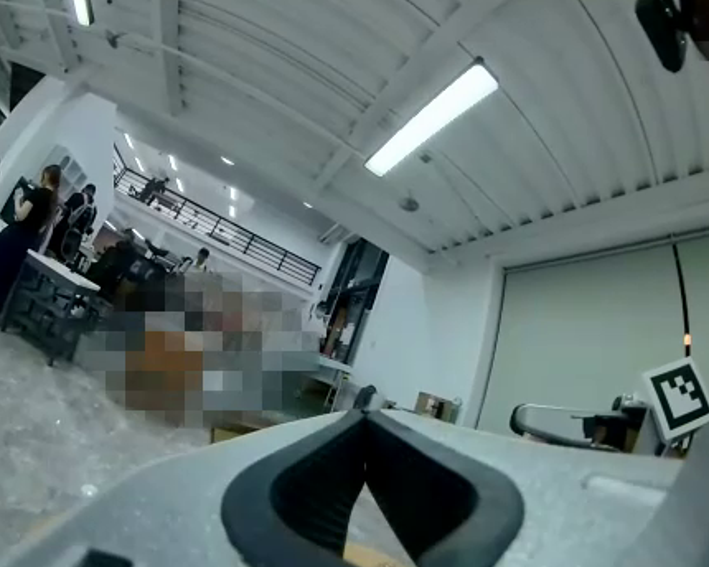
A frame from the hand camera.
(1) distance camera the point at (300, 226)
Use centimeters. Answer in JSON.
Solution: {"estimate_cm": 657.0}
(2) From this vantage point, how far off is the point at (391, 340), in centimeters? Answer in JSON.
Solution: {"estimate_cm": 366.7}
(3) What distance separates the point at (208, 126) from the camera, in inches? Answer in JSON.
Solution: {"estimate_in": 93.6}
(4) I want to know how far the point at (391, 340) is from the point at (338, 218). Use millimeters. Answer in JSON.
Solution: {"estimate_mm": 1939}
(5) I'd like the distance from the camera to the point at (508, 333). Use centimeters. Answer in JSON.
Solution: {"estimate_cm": 231.5}
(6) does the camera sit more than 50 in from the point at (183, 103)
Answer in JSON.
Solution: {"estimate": true}
